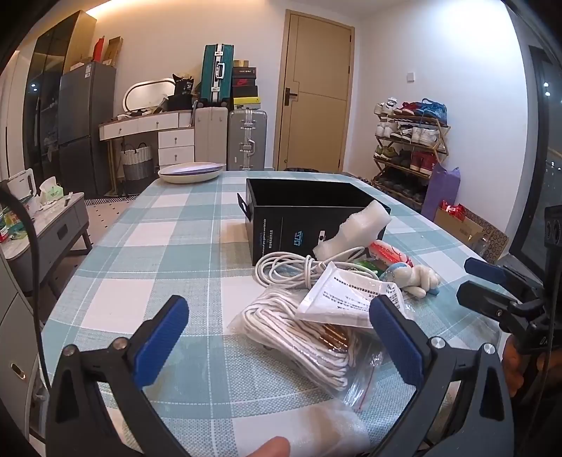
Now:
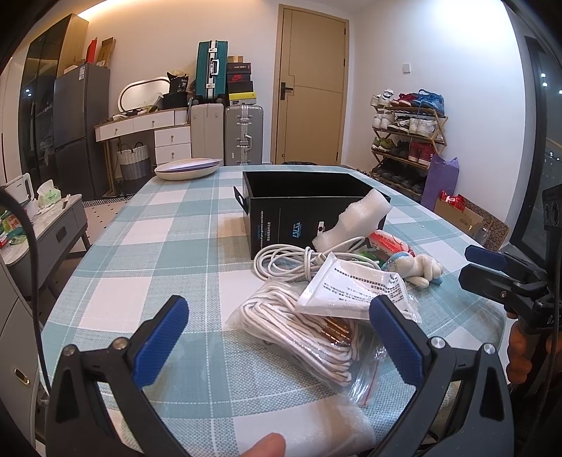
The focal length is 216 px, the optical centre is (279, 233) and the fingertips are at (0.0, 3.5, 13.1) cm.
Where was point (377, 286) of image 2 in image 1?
[375, 295]
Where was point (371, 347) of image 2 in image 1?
[368, 354]
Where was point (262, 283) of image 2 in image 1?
[264, 289]
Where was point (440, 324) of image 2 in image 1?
[436, 333]
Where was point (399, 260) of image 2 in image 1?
[397, 270]
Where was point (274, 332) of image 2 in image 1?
[274, 337]
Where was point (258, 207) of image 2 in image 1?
[261, 215]
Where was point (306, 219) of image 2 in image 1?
[308, 228]
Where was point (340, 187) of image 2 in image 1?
[341, 197]
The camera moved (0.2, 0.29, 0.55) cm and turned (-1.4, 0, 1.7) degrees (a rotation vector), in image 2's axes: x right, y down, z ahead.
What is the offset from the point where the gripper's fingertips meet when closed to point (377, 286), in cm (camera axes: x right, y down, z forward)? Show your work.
Same point in image 1: (375, 295)
Lens distortion: too large to triangulate
Depth: about 14.9 cm
Right of the camera: about 7.5 cm
Down from the camera: about 4.0 cm
From the fingertips = (right, down, depth) - fingertips = (7.5, 4.0, 14.9) - (0.0, 3.5, 13.1) = (7.5, 0.5, 1.8) cm
Would the fingertips close on that exact spot? no
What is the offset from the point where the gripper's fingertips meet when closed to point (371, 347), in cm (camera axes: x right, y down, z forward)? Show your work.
Same point in image 1: (368, 354)
Lens distortion: too large to triangulate
Depth: about 13.6 cm
Right of the camera: about 7.0 cm
Down from the camera: about 8.5 cm
From the fingertips = (right, down, depth) - fingertips = (7.0, 8.5, 13.6) - (0.0, 3.5, 13.1) = (7.0, 5.0, 0.5) cm
Would the fingertips close on that exact spot? no
